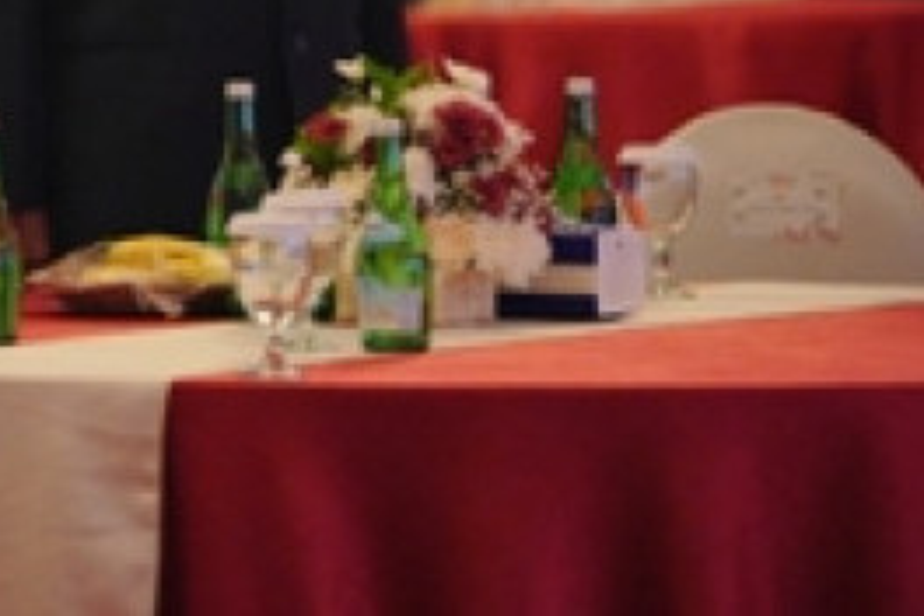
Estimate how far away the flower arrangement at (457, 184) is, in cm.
978.2
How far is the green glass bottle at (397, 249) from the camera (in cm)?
929.9
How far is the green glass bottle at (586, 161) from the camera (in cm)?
1002.7
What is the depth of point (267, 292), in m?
8.994
